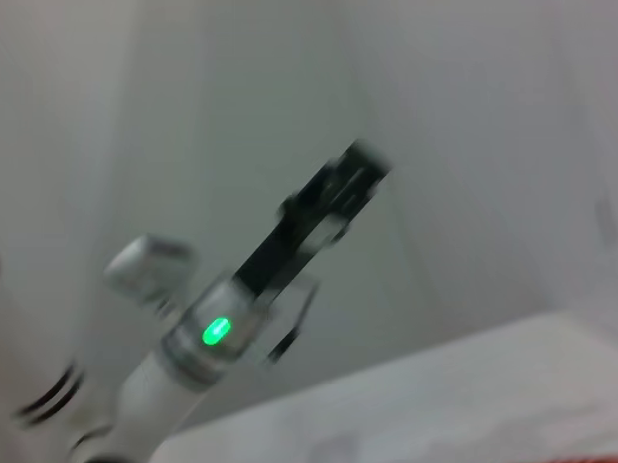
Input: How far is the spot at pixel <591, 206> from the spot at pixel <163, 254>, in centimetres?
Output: 40.8
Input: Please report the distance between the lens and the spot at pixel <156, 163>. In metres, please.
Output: 0.946
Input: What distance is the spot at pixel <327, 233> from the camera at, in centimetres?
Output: 53.4
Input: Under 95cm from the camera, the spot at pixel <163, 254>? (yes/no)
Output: Yes.
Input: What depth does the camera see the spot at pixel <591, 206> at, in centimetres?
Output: 69.4
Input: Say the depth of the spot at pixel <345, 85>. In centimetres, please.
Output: 94.5
